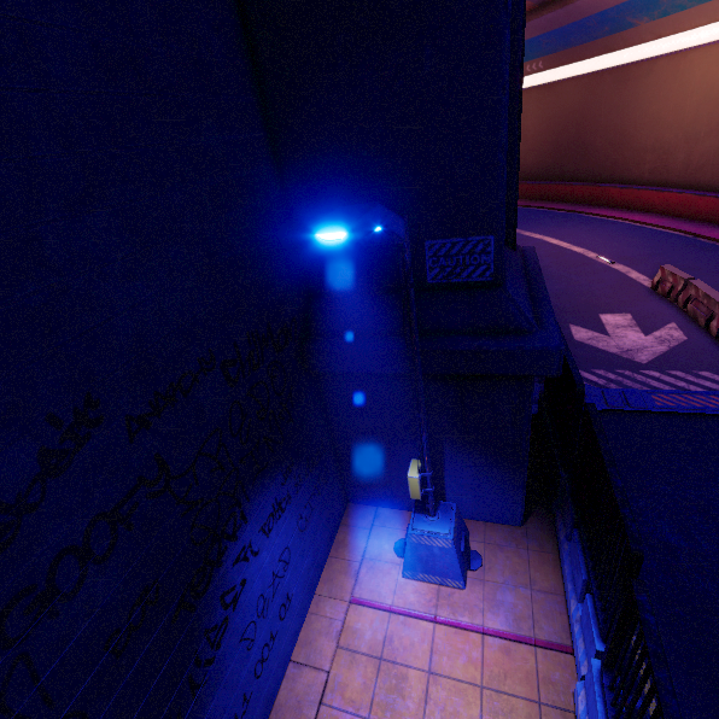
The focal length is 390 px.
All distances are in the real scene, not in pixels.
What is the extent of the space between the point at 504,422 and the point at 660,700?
3.56 metres

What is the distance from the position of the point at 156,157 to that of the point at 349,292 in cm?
322

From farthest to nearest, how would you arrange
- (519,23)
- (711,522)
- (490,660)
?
(711,522)
(519,23)
(490,660)

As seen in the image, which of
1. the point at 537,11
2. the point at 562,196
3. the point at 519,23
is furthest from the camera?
the point at 562,196

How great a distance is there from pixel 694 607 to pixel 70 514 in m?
8.08

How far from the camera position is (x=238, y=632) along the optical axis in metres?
4.58

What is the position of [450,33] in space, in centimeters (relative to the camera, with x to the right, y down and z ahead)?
(96, -347, 415)

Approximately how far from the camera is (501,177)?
15.5 feet

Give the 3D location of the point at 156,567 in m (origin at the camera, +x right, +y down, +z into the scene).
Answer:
(-1.83, 1.88, 3.43)

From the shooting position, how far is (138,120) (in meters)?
3.24

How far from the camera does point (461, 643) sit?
18.5ft

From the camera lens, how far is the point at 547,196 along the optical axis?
30.0 m

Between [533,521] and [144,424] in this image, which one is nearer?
[144,424]

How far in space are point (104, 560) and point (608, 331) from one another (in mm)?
14316

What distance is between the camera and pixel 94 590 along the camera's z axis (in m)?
2.89

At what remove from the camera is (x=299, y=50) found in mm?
4599

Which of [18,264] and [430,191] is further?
[430,191]

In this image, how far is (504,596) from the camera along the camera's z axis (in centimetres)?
611

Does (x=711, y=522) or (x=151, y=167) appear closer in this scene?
(x=151, y=167)

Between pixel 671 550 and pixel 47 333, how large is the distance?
8975mm

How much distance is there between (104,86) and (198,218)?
1215mm

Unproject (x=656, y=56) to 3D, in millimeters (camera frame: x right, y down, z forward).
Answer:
(16026, -16360, 21253)

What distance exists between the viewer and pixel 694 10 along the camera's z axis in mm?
18448
